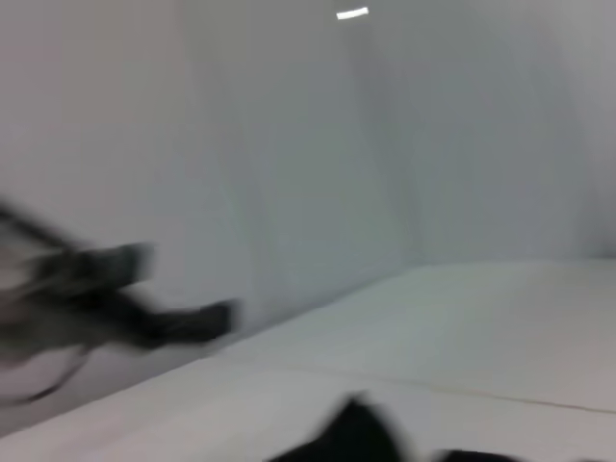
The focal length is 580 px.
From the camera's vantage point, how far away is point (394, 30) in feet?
3.968

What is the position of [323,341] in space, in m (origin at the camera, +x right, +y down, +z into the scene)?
(0.015, 0.163, 0.875)

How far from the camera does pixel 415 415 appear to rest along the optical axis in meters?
0.558

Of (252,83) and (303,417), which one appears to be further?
(252,83)

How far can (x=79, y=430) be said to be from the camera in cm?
69.6

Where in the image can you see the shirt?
(356, 434)

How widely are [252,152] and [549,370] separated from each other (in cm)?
62.8

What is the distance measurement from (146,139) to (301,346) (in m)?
0.415

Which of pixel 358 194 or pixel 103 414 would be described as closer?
pixel 103 414

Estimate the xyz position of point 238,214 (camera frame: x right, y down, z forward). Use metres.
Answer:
(-0.132, -0.033, 1.024)

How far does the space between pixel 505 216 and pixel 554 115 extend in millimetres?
211

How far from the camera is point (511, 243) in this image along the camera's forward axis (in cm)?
113.7

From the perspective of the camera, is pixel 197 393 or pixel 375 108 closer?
pixel 197 393

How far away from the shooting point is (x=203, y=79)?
997 mm

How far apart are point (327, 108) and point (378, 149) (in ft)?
0.467

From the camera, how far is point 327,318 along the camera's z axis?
1.013m

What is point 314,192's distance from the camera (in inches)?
43.56

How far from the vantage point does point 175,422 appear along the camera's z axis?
26.10 inches
